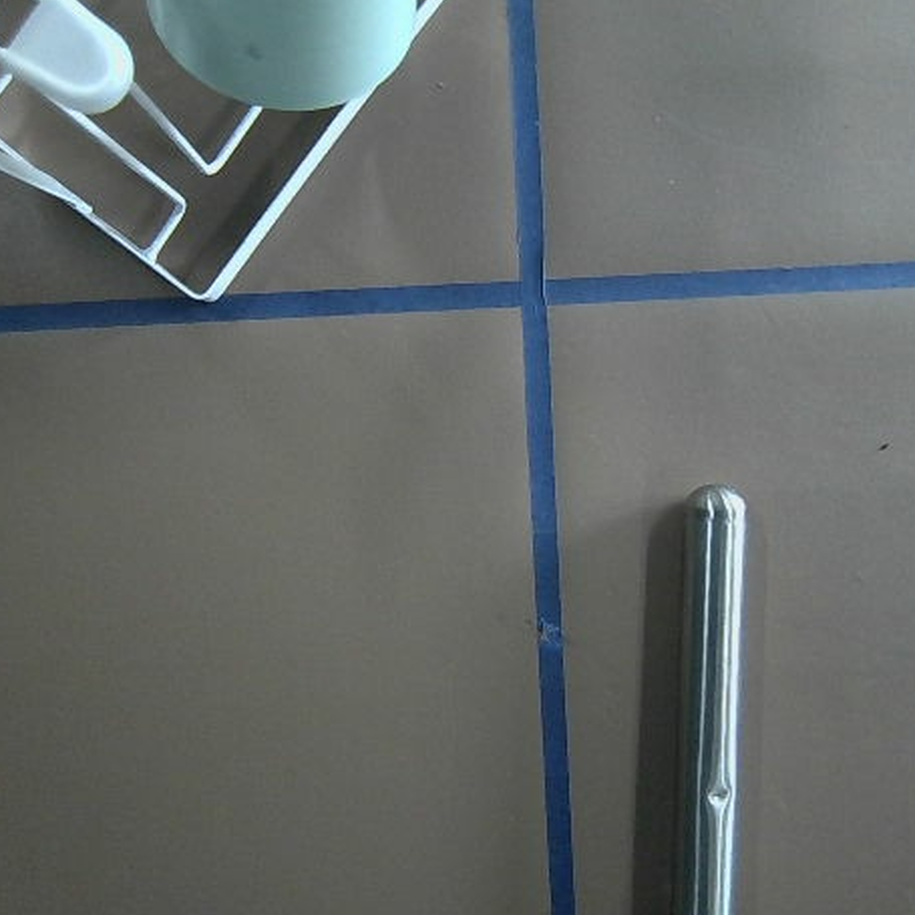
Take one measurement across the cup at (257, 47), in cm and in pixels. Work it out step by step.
Real span ≈ 6.4 cm
Edges: (167, 47), (407, 47)
Span in the image = 407 − 167 = 240 px
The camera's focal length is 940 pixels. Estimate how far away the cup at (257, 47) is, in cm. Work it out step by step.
Distance from the camera = focal length × real span ÷ span in the image = 940 × 6.4 ÷ 240 = 25.1 cm
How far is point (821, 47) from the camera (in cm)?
35.4
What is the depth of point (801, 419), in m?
0.366
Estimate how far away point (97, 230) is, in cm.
34.6
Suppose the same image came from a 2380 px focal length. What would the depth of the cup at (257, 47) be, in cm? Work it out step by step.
Distance from the camera = focal length × real span ÷ span in the image = 2380 × 6.4 ÷ 240 = 63.5 cm
